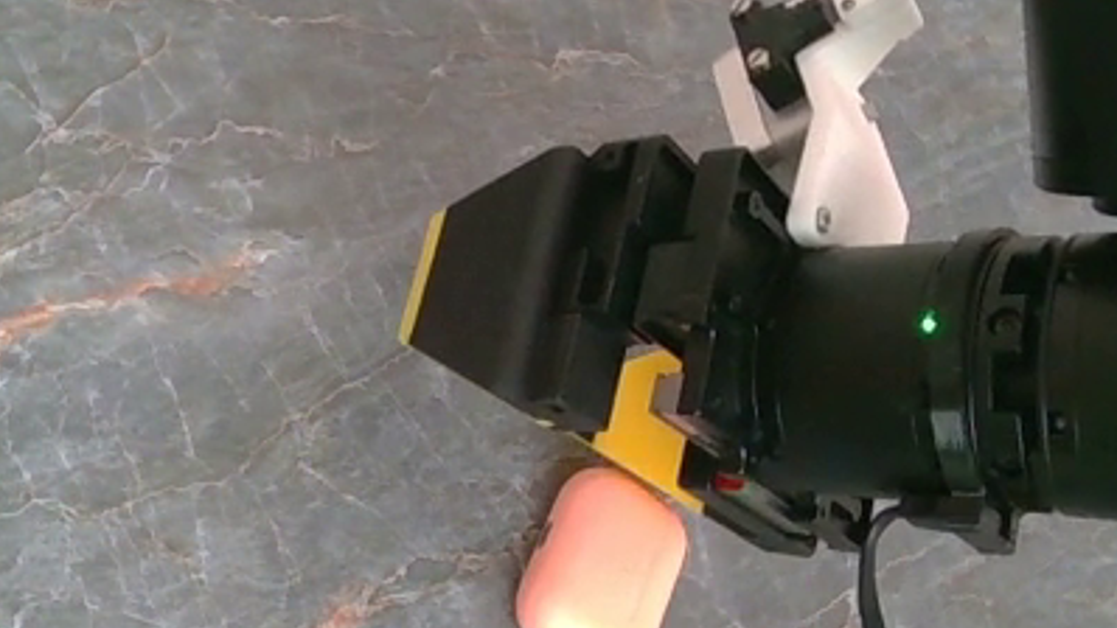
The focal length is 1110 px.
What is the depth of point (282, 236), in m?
0.314
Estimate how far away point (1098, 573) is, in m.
0.470
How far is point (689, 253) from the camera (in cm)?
23.0
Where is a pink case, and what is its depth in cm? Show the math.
Position in the image: (599, 578)
Endpoints: (538, 547), (667, 603)
Span in pixels = sqrt((667 - 538)^2 + (603 - 547)^2) = 141 px
Real span: about 4.3 cm
Distance from the camera = focal length * real span / span in pixels = 1110 * 4.3 / 141 = 33.9 cm
